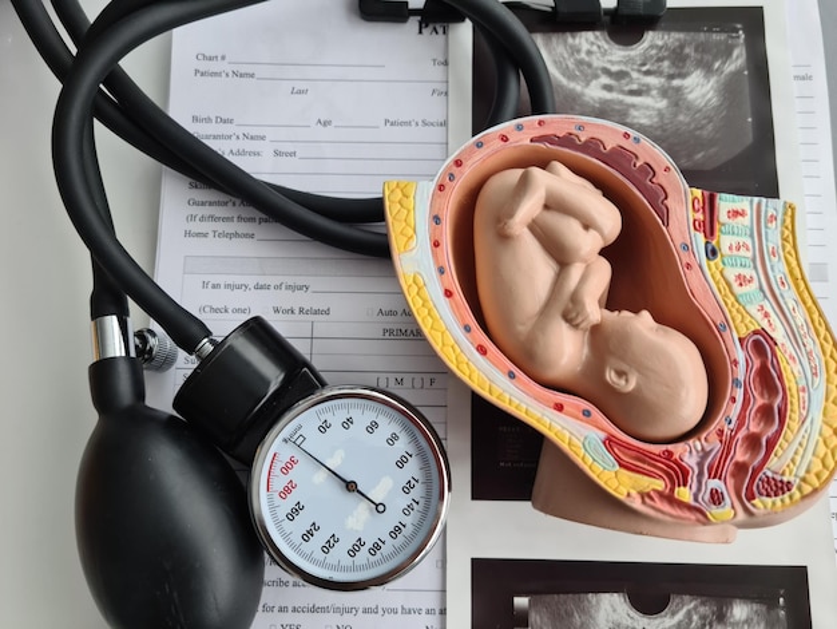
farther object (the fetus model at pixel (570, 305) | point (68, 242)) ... point (68, 242)
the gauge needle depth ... 30.5 centimeters
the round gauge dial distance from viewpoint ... 30.4 centimeters
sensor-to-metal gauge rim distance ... 31.1 centimeters
